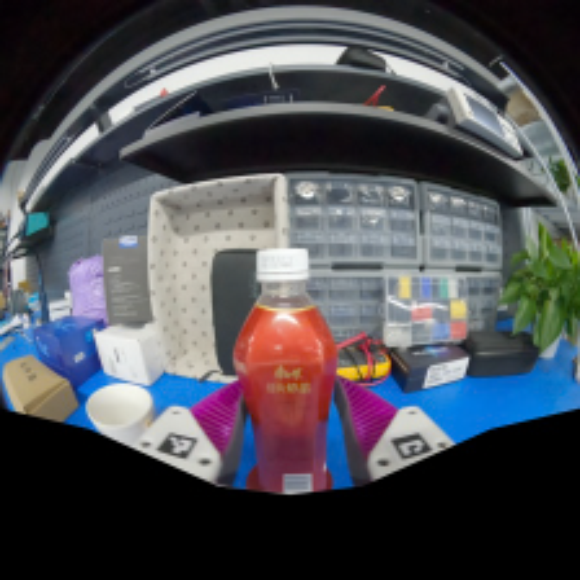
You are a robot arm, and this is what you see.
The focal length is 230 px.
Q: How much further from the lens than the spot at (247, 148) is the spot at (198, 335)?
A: roughly 0.06 metres
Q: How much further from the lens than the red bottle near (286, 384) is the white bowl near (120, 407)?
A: roughly 0.08 metres
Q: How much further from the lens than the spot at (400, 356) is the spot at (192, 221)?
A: roughly 0.06 metres
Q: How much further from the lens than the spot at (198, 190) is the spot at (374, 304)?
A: roughly 0.09 metres
